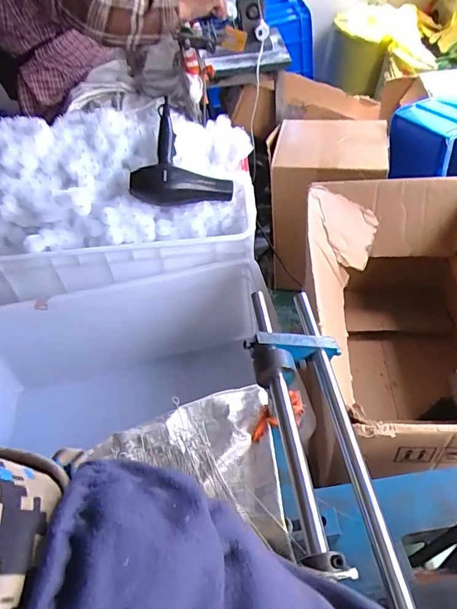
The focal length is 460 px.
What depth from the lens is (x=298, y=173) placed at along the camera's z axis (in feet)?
4.07

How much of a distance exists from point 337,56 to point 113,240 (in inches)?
72.18

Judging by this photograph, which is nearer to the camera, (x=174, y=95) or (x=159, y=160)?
(x=159, y=160)

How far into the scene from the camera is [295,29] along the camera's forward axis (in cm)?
179.0

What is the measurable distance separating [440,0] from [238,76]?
56.80 inches

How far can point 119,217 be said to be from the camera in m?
0.94

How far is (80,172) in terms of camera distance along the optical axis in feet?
3.29

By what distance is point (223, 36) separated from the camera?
120.8cm

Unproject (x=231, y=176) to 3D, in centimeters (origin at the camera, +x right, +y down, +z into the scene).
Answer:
(0.8, -30.8, 110.0)

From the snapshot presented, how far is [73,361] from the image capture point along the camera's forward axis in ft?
3.49

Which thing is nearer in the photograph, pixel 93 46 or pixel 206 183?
pixel 206 183

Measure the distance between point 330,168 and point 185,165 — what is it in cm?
41.9

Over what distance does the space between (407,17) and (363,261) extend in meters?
1.96

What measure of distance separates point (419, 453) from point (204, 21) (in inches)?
52.60

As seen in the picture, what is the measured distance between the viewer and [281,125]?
55.11 inches

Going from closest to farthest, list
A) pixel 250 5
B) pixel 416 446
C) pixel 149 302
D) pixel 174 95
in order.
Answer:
pixel 416 446, pixel 149 302, pixel 174 95, pixel 250 5

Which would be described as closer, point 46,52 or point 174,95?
point 46,52

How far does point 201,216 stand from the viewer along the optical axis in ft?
3.22

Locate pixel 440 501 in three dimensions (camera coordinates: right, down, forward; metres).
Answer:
(0.205, 0.190, 0.442)

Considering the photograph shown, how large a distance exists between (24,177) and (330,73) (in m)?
1.94

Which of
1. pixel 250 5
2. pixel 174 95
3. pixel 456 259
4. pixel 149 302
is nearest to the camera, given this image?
pixel 456 259

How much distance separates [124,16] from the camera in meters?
1.02

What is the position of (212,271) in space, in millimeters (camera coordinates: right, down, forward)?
(-33, -67, 938)
